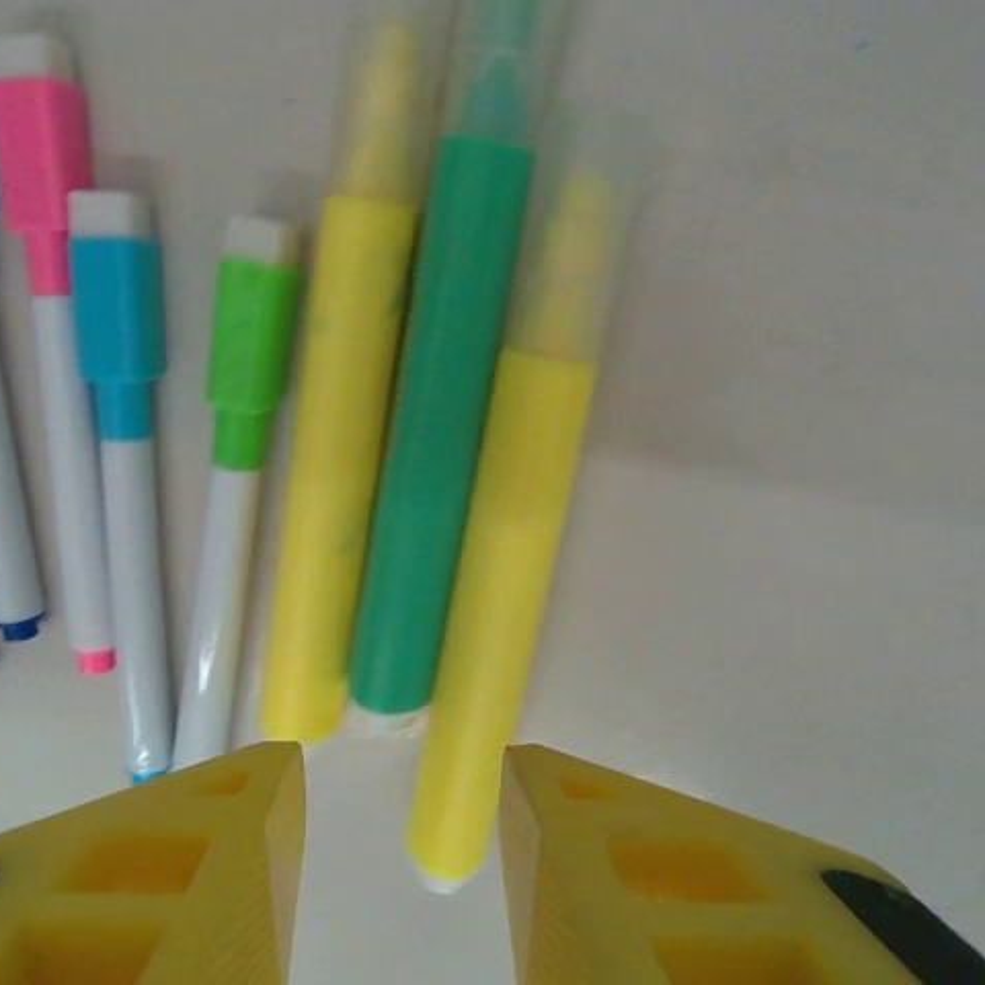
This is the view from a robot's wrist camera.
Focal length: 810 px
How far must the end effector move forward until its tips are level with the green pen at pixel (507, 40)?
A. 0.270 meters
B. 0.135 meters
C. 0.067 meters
C. 0.067 meters

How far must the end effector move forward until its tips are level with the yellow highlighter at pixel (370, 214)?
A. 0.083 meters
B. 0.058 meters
B. 0.058 meters

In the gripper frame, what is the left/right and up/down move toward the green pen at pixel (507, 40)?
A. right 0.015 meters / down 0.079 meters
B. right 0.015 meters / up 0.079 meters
B. right 0.015 meters / up 0.079 meters

